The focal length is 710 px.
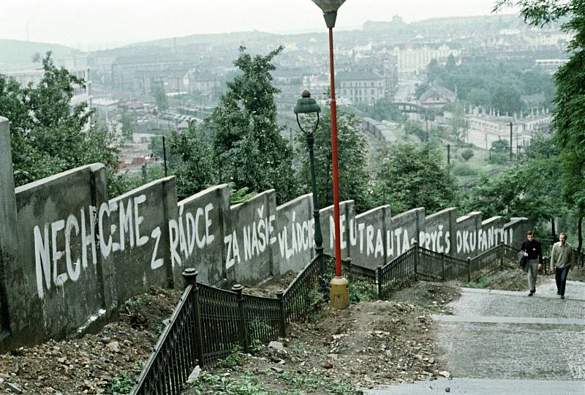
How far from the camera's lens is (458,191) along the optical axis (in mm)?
40250

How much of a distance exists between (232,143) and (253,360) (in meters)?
20.5

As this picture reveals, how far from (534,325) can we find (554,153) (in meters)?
45.4

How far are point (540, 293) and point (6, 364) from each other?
13.0 m

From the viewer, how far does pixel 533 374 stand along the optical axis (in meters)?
9.11

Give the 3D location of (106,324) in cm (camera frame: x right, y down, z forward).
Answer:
(-256, 174, 973)

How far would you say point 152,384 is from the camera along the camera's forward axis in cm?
556

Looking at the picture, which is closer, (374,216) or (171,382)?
(171,382)

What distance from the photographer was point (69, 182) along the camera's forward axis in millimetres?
8867

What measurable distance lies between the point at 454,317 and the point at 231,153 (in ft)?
54.8

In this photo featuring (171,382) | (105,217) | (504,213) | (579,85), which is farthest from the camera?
(504,213)

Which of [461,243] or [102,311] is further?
[461,243]

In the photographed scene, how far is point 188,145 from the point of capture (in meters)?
26.1

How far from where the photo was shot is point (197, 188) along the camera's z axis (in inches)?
1014

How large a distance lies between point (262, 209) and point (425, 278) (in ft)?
18.4

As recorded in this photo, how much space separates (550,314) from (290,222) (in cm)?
671

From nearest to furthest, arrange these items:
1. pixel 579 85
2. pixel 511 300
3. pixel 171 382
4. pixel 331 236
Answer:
pixel 171 382 → pixel 511 300 → pixel 331 236 → pixel 579 85

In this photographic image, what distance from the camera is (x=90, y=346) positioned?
863cm

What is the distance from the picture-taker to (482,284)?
855 inches

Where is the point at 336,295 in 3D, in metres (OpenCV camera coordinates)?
(0.81, 1.79, 12.89)

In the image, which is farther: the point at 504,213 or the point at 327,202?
the point at 504,213

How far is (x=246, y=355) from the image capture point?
29.8ft

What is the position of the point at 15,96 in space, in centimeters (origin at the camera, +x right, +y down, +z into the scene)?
(-1224, -448, 3133)
